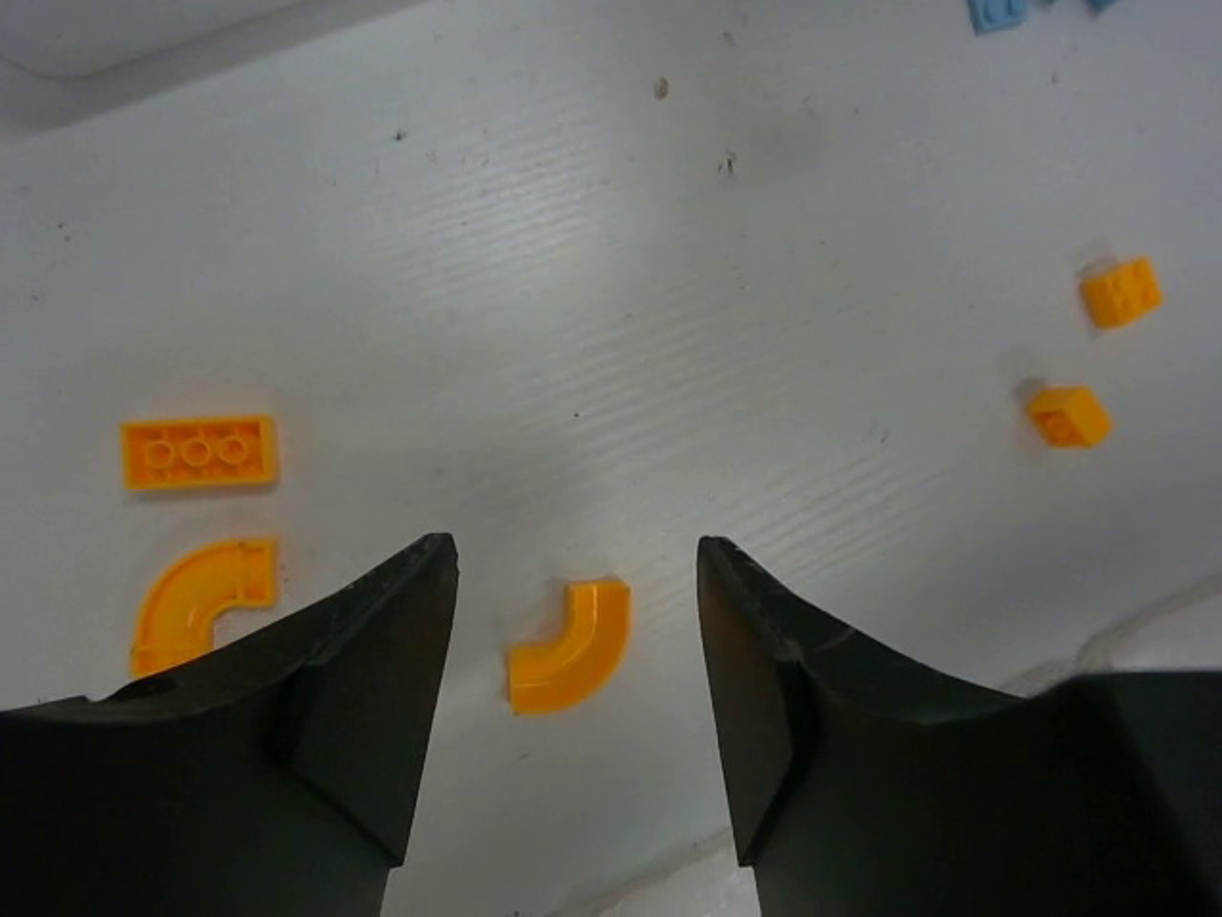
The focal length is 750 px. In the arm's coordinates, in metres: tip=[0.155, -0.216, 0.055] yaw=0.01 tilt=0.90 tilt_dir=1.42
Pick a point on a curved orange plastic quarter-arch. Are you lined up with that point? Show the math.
Curved orange plastic quarter-arch: at (554, 677)
Going straight down, the gripper lands at: (555, 530)
Error right in the image ≈ -0.001 m
Error up in the image ≈ -0.038 m
Image right, in the arm's axes = (cos(yaw), sin(yaw)) = (cos(0.01), sin(0.01)) = (1.000, 0.010)
Image up, in the arm's axes = (-sin(yaw), cos(yaw)) = (-0.010, 1.000)
Move = error right · image right + error up · image up = -0.001 · (1.000, 0.010) + (-0.038) · (-0.010, 1.000) = (-0.001, -0.038) m
Goal = tip + move = (0.155, -0.216) + (-0.001, -0.038) = (0.154, -0.254) m
Length of the move = √((-0.001)² + (-0.038)²) = 0.038 m
Lined up (within 0.02 m)? 0.038 ≥ 0.02, so no
